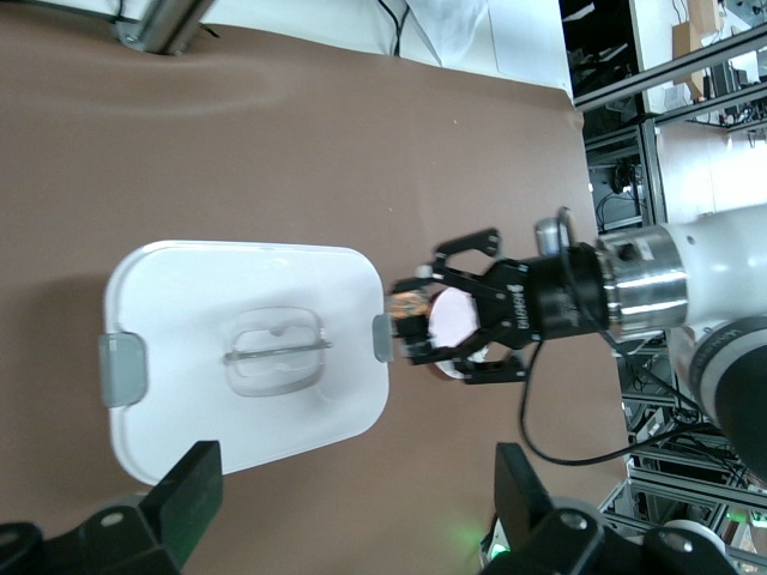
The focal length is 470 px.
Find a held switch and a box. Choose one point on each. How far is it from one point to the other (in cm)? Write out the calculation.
Held switch: pixel (415, 321), depth ~ 44.4 cm
Box: pixel (193, 406), depth ~ 45.2 cm
Offset across the image ~ 23.2 cm
Depth offset = 45.2 - 44.4 = 0.8 cm
Straight-line distance = sqrt(offset across the image**2 + depth offset**2) = sqrt(23.2**2 + 0.8**2) = 23.2 cm
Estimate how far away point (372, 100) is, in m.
0.849
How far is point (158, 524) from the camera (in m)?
0.113
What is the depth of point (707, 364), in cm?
37.1
